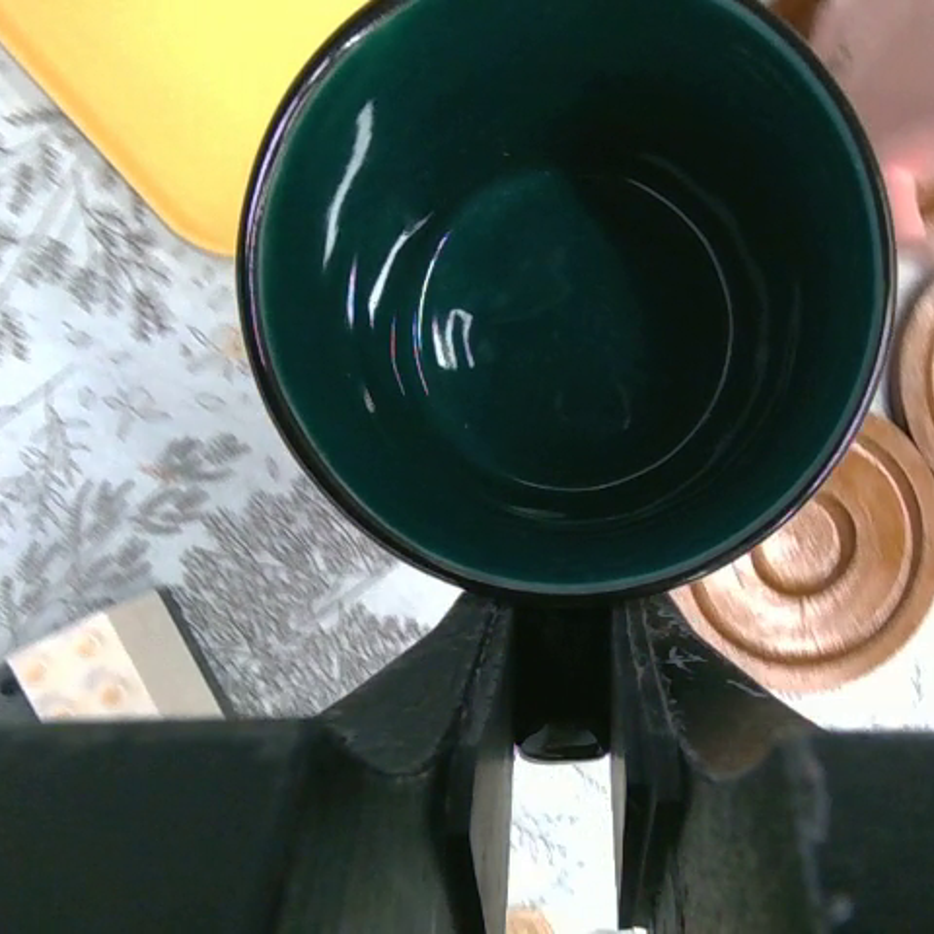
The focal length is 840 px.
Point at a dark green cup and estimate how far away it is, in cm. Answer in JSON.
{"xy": [567, 292], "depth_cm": 14.7}
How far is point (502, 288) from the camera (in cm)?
14.7
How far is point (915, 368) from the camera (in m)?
0.309
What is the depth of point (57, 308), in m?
0.289
